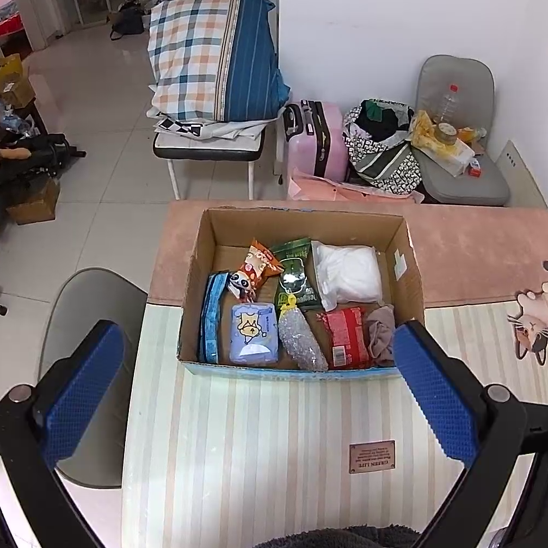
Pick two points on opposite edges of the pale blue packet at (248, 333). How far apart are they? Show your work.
Actual size ≈ 7.1 cm
Endpoints: (231, 333), (277, 333)
Size in pixels = 277 − 231 = 46 px
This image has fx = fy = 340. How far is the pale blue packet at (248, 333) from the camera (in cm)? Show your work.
Depth = focal length × actual size ÷ size in pixels = 340 × 7.1 ÷ 46 = 52.5 cm
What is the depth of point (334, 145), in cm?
115.2
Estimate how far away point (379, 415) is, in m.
0.437
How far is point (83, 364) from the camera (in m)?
0.082
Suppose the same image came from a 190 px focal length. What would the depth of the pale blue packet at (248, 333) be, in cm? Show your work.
Depth = focal length × actual size ÷ size in pixels = 190 × 7.1 ÷ 46 = 29.3 cm
